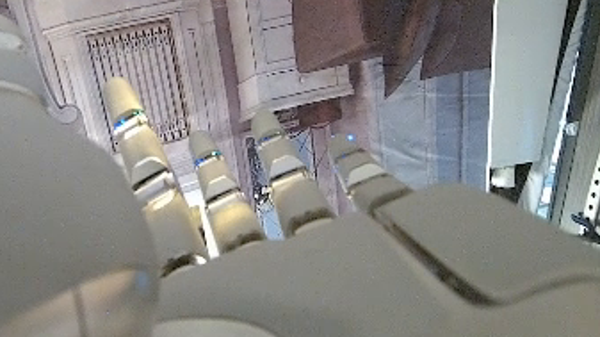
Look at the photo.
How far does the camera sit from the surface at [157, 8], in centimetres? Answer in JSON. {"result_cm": 59}
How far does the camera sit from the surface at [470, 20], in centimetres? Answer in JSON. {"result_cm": 81}
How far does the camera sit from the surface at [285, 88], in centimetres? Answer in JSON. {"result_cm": 72}
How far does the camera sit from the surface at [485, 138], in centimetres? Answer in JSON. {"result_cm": 93}
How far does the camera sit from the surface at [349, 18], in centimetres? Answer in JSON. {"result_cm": 72}
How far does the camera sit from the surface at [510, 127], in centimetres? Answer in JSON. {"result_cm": 189}
